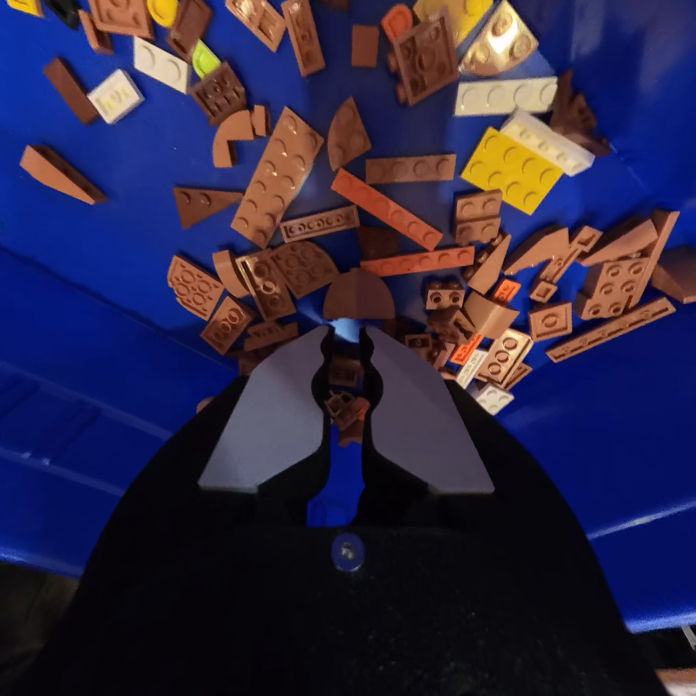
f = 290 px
Tell me how far into the scene pixel x=366, y=14 sits, measured from the camera.
[1] 8.9 centimeters
[2] 5.1 centimeters
1
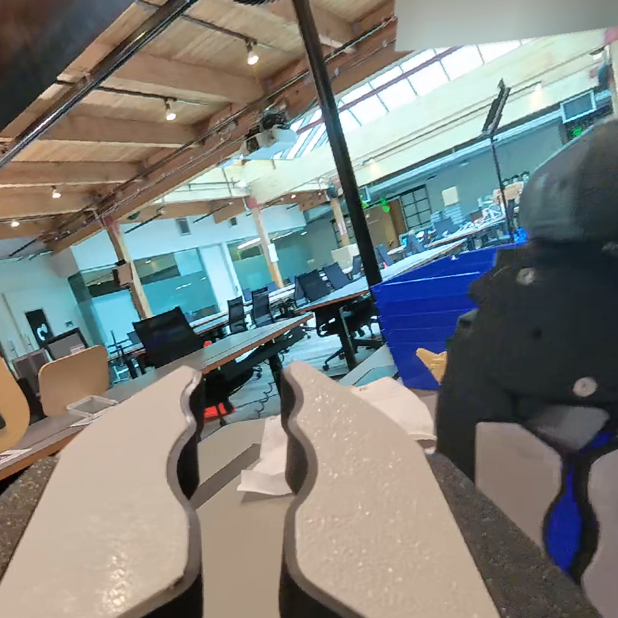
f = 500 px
Tell me how far into the scene pixel x=554, y=577 sits, measured from the camera.
[1] 7.0 centimeters
[2] 13.3 centimeters
1
